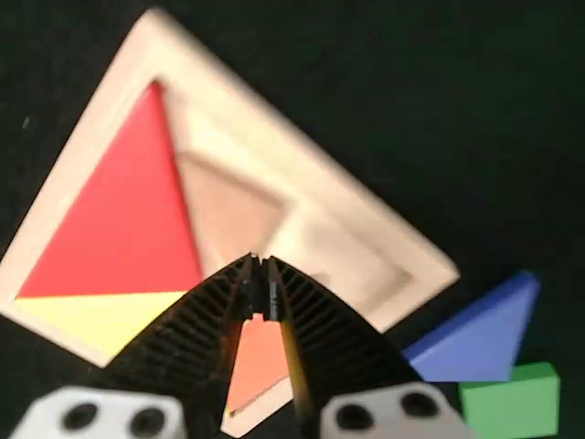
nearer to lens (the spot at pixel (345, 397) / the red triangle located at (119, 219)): spot at pixel (345, 397)
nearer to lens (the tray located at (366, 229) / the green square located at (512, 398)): tray
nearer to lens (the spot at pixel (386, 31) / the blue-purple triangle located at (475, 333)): spot at pixel (386, 31)
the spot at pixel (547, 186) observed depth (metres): 0.126
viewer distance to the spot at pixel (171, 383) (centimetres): 8.1
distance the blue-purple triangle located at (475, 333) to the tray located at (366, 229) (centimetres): 5.6
